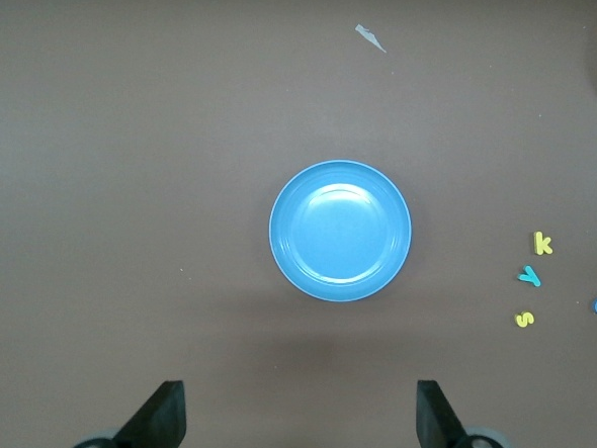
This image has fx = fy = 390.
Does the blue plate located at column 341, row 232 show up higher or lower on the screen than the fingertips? higher
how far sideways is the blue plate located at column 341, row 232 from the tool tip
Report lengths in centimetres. right: 3.0 centimetres
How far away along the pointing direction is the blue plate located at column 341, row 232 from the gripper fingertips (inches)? 15.9 inches
